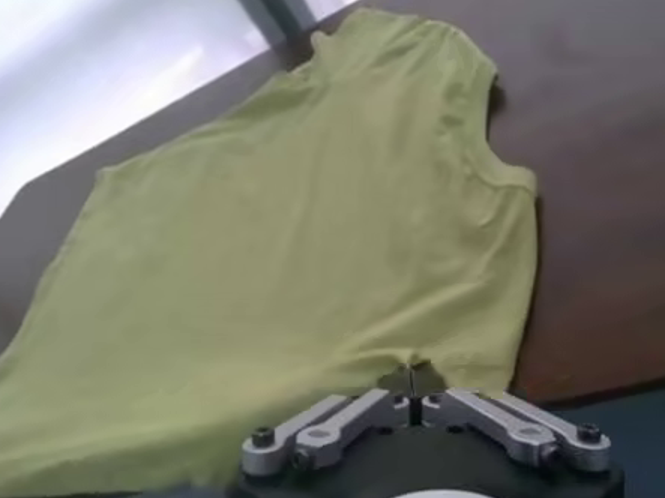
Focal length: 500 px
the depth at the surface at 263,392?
Somewhere near 32.7 cm.
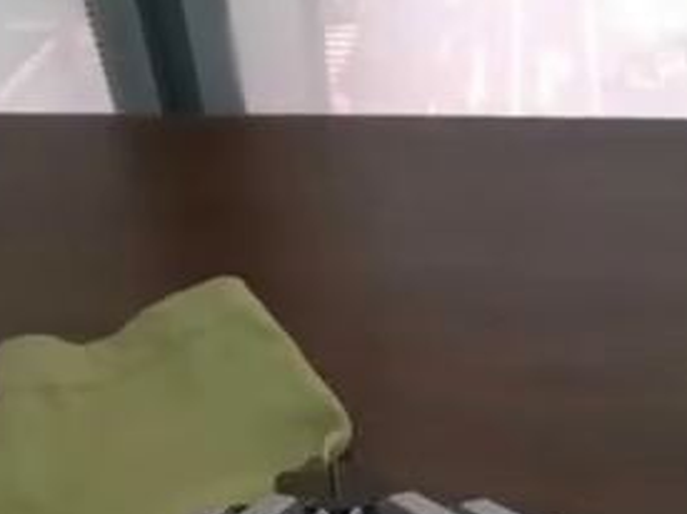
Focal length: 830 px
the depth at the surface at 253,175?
Somewhere near 35.1 cm.
